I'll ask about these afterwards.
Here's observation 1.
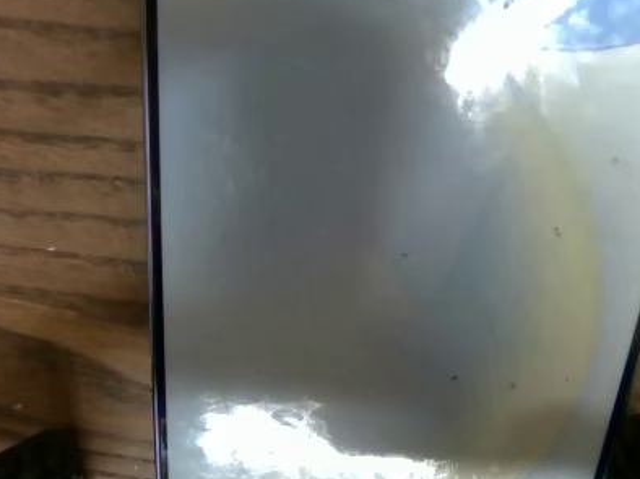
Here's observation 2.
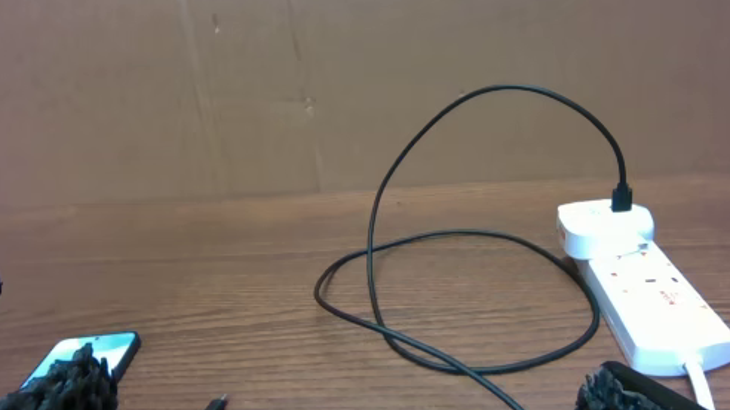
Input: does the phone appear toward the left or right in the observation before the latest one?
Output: right
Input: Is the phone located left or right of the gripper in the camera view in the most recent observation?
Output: left
